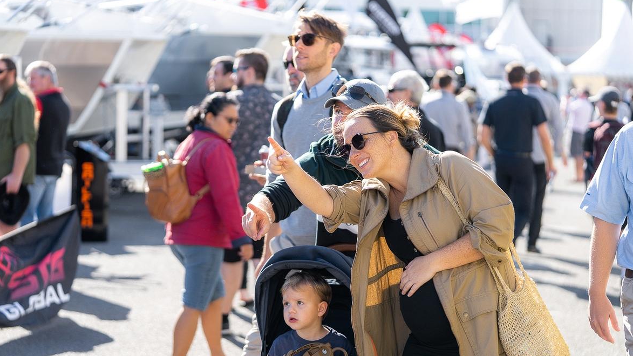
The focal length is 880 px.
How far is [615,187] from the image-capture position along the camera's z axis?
3.42m

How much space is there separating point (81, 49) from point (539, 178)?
7.35 metres

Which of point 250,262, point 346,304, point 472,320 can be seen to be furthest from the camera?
point 250,262

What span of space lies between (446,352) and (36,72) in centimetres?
594

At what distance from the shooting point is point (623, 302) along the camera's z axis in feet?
11.4

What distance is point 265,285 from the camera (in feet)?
12.1

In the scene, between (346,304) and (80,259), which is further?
(80,259)

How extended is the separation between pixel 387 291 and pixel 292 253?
46cm

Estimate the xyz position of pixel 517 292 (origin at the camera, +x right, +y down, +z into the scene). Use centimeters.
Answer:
(71, 41, 311)

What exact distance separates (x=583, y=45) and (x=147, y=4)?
63.8 metres

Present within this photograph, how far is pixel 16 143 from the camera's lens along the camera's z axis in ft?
23.3

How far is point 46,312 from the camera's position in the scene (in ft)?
20.9

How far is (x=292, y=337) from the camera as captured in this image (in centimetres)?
360

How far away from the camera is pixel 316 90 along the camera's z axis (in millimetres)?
4361

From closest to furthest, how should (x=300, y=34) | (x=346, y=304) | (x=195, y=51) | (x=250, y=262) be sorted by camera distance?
(x=346, y=304) → (x=300, y=34) → (x=250, y=262) → (x=195, y=51)

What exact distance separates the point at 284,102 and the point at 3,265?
2653mm

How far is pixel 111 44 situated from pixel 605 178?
1138 centimetres

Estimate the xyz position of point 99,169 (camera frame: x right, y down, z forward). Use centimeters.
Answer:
(-257, -10, 1048)

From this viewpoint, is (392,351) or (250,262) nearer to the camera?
(392,351)

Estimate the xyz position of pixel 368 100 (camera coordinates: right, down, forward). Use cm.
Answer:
(23, -34, 385)

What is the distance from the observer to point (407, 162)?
10.4 ft

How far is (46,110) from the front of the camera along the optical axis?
794 centimetres

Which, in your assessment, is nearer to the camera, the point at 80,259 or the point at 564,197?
the point at 80,259
